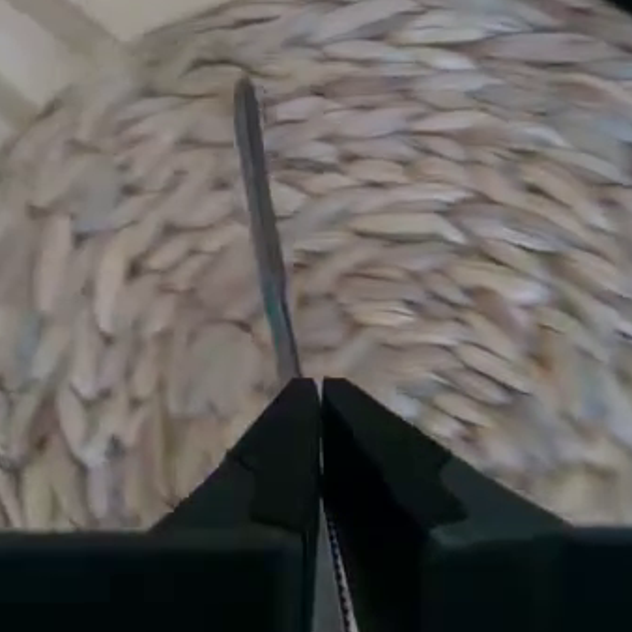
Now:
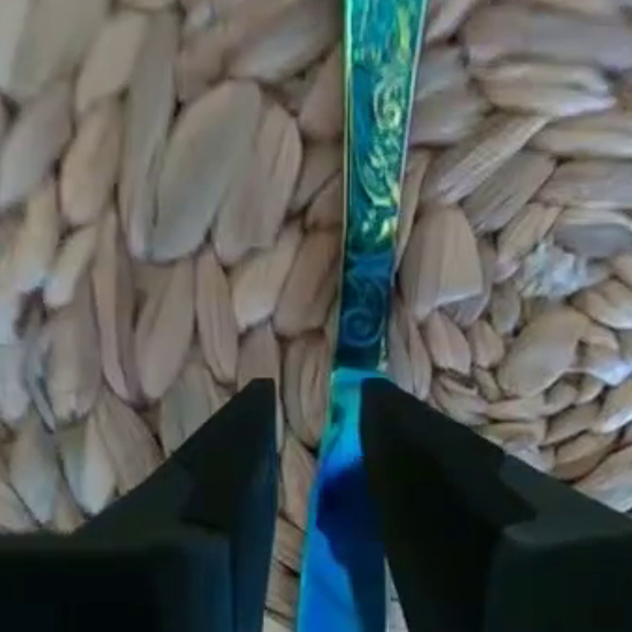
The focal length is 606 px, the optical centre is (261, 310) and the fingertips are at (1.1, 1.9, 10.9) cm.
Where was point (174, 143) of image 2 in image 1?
[191, 354]
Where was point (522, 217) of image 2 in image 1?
[380, 379]
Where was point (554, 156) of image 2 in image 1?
[392, 346]
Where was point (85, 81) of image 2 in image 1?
[146, 325]
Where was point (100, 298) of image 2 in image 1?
[151, 441]
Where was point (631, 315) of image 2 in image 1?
[446, 427]
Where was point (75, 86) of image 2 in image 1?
[140, 329]
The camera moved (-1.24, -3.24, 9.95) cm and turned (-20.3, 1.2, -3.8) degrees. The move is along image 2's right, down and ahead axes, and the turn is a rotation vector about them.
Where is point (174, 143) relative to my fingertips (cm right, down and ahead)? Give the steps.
In image 1: (191, 354)
Lens distortion: small, but there's too little parallax to triangulate reliably
Depth by eye ≈ 11.2 cm
Right of the camera = (x - centre x) × depth / focal length = (174 - 261) × 11.2 / 606 = -1.6 cm
Down from the camera = (y - centre y) × depth / focal length = (143 - 310) × 11.2 / 606 = -3.1 cm
From the fingertips = (right, down, depth) - fingertips = (-1.6, -3.1, 11.2) - (1.1, 1.9, 10.9) = (-2.7, -5.0, 0.3) cm
Between the fingers? no
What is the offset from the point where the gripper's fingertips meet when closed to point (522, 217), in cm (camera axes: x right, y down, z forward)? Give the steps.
In image 1: (380, 379)
Lens distortion: small
Corrected for the turn = (380, 379) rotated by (20.3, -1.2, 3.8) degrees = (371, 169)
Parallax in x = 371 - 522 = -151 px
Pixels from centre = 371 - 261 = 110 px
Depth = (focal length × move right - pixels from centre × move ahead) / parallax = (606 × (-1.24) - 110 × 9.95) / (-151) = (-751.44 - 1094.5) / (-151) = -1845.94 / (-151) = 12.2 cm
Right of the camera = (x - centre x) × depth / focal length = (522 - 261) × 12.2 / 606 = 5.3 cm
Down from the camera = (y - centre y) × depth / focal length = (217 - 310) × 12.2 / 606 = -1.9 cm
From the fingertips = (right, down, depth) - fingertips = (5.3, -1.9, 12.2) - (1.1, 1.9, 10.9) = (4.2, -3.8, 1.3) cm
Between the fingers? no
